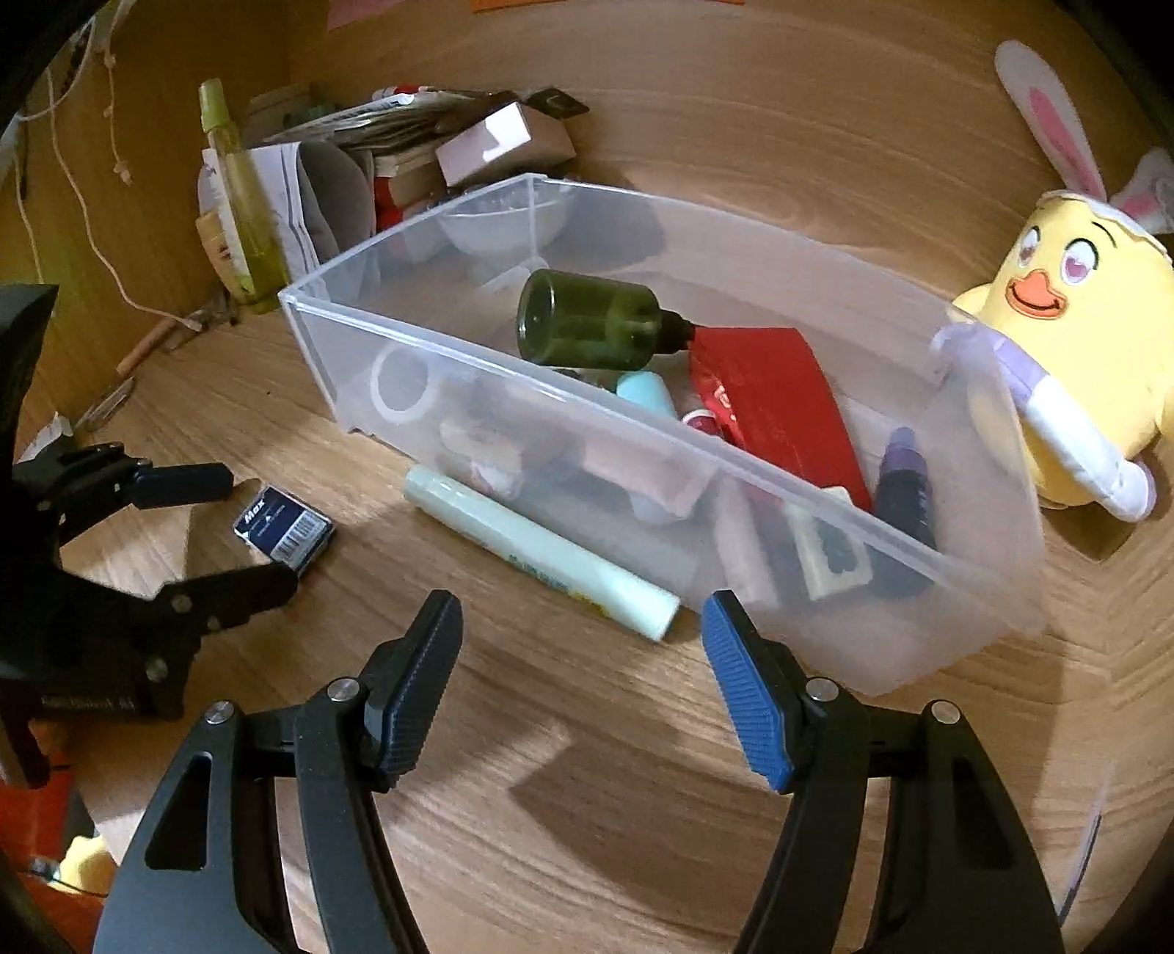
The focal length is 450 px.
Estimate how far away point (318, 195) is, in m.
0.216
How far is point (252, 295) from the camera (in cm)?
28.0
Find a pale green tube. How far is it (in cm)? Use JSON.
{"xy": [540, 551], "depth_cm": 14.2}
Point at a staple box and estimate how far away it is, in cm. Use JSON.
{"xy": [283, 528], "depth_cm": 15.4}
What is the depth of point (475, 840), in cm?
9.6
